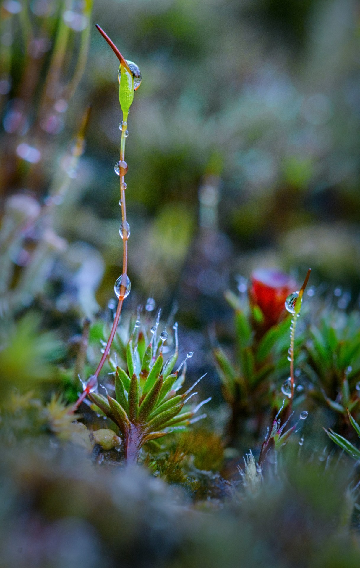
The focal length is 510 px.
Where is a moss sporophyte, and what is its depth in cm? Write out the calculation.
Pixel: (145, 349)
Edge pixels: (98, 25), (135, 458)
Apparent size = √((135 − 98)² + (458 − 25)²) = 435 px
Actual size ≈ 1.8 cm
Distance = focal length × actual size ÷ apparent size = 510 × 1.8 ÷ 435 = 2.1 cm
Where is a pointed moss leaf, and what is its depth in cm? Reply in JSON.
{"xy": [225, 370], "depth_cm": 2.6}
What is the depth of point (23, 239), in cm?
3.3
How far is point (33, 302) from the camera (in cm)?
3.2
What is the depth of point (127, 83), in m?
0.020
